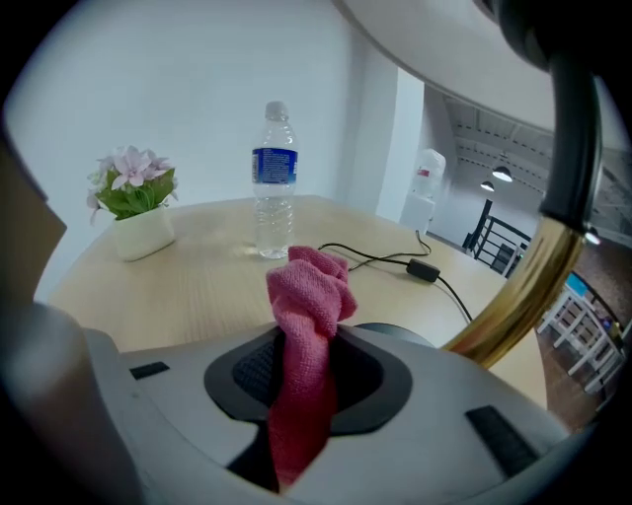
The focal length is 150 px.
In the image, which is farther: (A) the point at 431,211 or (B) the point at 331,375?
(A) the point at 431,211

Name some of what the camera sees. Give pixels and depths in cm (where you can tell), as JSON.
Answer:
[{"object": "desk", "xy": [197, 287], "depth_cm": 16.7}, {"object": "lamp", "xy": [523, 287]}, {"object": "water bottle", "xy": [275, 181]}, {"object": "pink cloth", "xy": [308, 291], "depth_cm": 8.8}]

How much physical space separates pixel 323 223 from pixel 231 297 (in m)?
0.317

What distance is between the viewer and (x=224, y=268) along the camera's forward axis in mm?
207

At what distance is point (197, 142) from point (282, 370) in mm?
730

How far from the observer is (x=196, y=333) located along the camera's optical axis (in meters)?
0.116

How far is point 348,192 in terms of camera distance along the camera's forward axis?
1056 millimetres

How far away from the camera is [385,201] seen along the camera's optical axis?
0.990 meters

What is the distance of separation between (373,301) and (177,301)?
25.6 centimetres

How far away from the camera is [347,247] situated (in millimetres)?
297

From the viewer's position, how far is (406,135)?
0.795 metres

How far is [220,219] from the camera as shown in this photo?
0.369 metres

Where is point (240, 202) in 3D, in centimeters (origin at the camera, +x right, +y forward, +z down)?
(-27.9, 53.0, -18.5)

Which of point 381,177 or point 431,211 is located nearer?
point 381,177

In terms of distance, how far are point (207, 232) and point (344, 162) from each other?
0.933 m

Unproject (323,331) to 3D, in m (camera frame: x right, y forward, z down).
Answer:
(0.006, 0.081, 0.048)

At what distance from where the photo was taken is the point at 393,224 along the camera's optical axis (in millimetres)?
511

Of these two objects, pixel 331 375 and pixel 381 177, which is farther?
pixel 381 177
